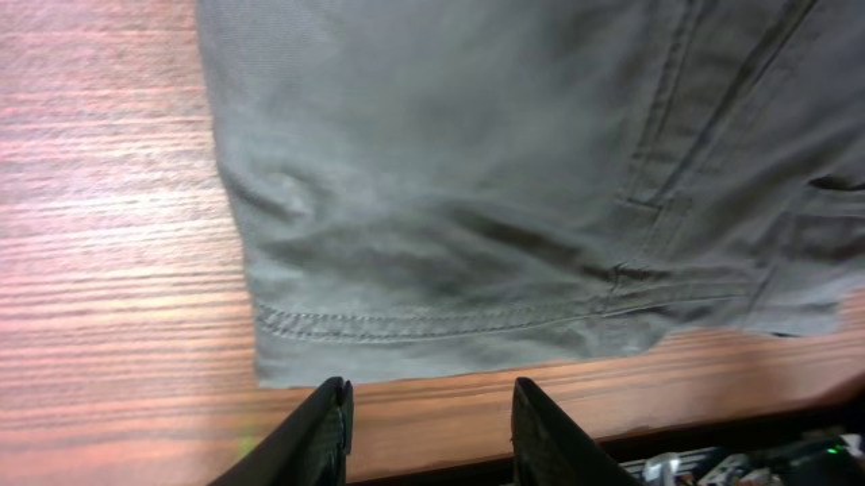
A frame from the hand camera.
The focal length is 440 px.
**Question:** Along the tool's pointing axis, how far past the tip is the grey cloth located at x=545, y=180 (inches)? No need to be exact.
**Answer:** 4

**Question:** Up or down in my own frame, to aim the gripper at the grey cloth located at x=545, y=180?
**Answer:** up

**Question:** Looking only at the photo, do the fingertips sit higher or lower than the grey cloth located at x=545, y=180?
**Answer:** lower

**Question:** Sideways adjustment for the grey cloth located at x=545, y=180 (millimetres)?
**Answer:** right: 43

